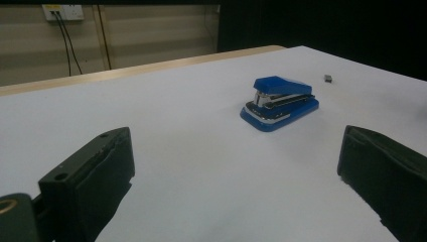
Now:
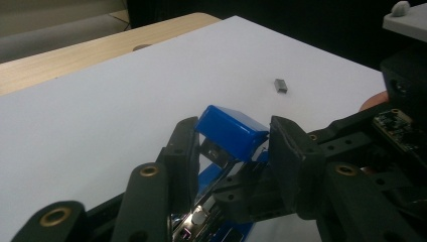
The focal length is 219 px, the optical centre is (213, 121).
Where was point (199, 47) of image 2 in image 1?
[273, 59]
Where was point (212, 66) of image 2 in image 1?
[281, 67]
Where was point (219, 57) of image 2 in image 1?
[286, 64]
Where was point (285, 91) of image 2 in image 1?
[330, 81]
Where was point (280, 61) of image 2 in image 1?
[331, 68]
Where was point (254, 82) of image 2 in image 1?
[308, 75]
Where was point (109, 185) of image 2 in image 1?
[226, 98]
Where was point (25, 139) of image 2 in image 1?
[188, 81]
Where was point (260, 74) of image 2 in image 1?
[314, 73]
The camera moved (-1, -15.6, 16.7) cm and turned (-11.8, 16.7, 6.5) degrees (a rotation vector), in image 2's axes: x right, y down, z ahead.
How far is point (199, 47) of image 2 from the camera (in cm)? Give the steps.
Match in image 1: (273, 59)
Lens distortion: small
Without the rotation = (273, 59) rotated by (11.8, -16.7, -6.5) degrees = (200, 6)
Shift in y = 6 - 47 = -41 px
Pixels from centre = 6 - 121 = -115 px
Depth = (focal length * move down - pixels from centre * move ahead) / shift = (219 * (-15.6) - (-115) * 16.7) / (-41) = (-3416.4 - (-1920.5)) / (-41) = -1495.9 / (-41) = 36.5 cm
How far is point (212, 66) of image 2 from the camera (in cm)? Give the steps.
Match in image 1: (281, 67)
Lens distortion: small
Without the rotation = (281, 67) rotated by (11.8, -16.7, -6.5) degrees = (208, 15)
Shift in y = 15 - 66 = -51 px
Pixels from centre = 15 - 121 = -106 px
Depth = (focal length * move down - pixels from centre * move ahead) / shift = (219 * (-15.6) - (-106) * 16.7) / (-51) = (-3416.4 - (-1770.2)) / (-51) = -1646.2 / (-51) = 32.3 cm
